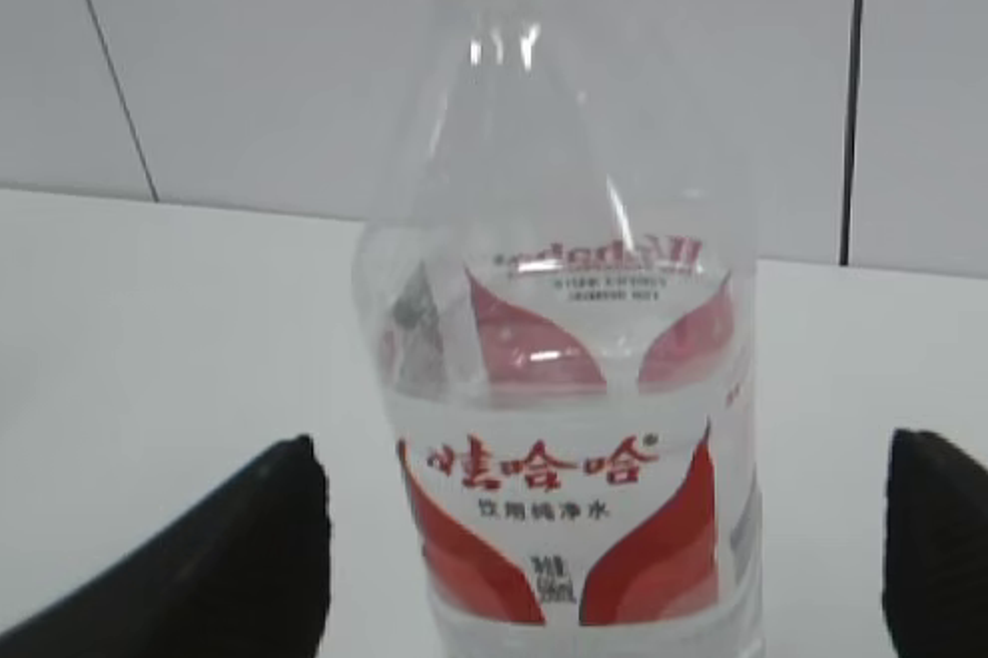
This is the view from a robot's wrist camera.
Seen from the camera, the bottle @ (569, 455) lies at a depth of 0.14 m.
